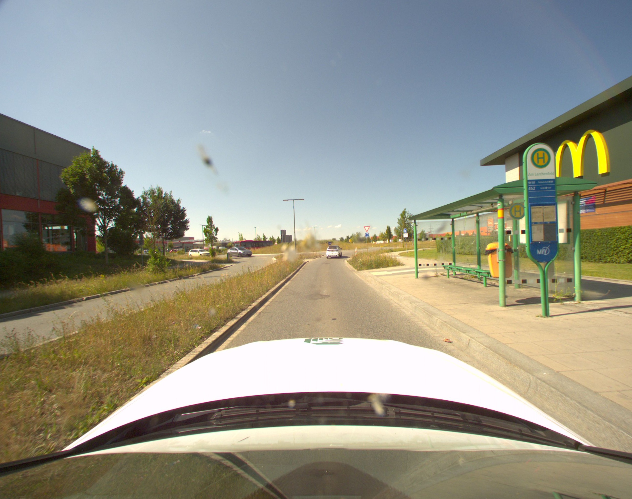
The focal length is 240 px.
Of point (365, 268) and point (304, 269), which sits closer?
point (365, 268)

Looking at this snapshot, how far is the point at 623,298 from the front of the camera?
474cm

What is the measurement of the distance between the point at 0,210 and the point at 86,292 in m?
17.5

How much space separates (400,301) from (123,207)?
24.2 metres

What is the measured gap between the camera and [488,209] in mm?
7181

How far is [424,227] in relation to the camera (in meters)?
9.38

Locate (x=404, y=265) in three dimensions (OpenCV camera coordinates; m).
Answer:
(4.98, 1.05, 14.06)

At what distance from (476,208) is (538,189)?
17.5m

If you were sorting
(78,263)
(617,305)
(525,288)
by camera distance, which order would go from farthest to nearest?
1. (78,263)
2. (525,288)
3. (617,305)

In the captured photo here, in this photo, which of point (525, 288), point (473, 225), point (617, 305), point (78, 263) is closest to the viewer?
point (617, 305)

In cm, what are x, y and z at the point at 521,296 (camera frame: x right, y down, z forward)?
(464, 110, 546)

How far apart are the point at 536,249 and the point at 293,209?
22197 millimetres

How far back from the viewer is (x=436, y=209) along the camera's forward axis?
7.13 meters

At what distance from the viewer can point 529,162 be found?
4100mm

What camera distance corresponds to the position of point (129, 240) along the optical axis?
25.3 metres

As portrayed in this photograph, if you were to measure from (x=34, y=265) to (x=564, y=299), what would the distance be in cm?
2274

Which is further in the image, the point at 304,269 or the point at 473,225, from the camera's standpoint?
the point at 304,269

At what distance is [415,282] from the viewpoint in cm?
836

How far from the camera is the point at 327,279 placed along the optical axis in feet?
37.5

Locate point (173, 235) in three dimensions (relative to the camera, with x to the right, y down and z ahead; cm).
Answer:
(-1641, -142, 2649)

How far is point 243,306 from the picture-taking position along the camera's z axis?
18.4ft

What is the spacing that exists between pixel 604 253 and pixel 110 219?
3078 centimetres

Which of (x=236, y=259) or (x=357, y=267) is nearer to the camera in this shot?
(x=357, y=267)
